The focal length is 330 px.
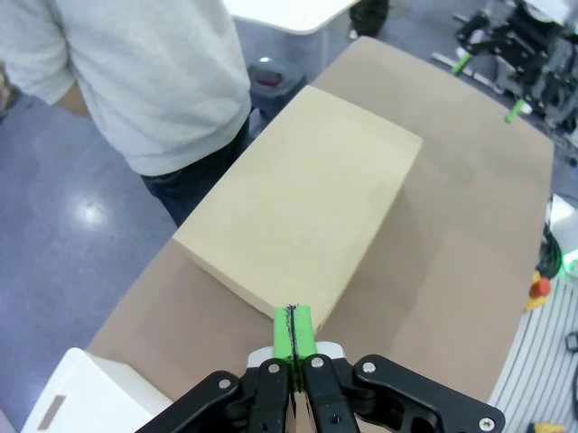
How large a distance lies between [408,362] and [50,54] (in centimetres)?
74.7

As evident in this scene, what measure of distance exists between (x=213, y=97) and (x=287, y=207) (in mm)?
317

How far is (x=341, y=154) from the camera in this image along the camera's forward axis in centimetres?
46.8

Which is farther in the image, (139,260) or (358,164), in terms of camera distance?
(139,260)

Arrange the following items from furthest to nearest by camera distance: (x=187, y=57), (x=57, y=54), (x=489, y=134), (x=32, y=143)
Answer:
(x=32, y=143)
(x=489, y=134)
(x=187, y=57)
(x=57, y=54)

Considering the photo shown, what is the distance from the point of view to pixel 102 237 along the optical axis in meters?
1.515

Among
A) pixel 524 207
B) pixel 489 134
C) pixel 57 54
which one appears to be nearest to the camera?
pixel 57 54

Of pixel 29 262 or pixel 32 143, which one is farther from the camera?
pixel 32 143

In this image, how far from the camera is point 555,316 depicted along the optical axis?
577 millimetres

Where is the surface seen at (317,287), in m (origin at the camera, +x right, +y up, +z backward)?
(0.027, -0.065, -0.392)

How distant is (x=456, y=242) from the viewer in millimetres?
539

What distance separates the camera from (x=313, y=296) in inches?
15.26

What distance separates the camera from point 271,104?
1.357 m

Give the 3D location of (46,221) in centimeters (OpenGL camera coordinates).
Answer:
(-148.4, 7.3, -155.1)

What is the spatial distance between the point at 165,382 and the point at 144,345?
2.72 inches

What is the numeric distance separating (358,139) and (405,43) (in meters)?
2.271

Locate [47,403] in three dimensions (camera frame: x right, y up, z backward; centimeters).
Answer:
(-32.6, -22.3, -29.7)

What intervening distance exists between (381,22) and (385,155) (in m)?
2.198

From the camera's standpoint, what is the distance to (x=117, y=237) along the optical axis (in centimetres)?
151.7

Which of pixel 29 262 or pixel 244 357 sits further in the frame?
pixel 29 262

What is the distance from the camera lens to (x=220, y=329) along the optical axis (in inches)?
18.84

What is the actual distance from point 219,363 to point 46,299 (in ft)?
5.031

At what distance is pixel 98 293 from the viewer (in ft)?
4.591
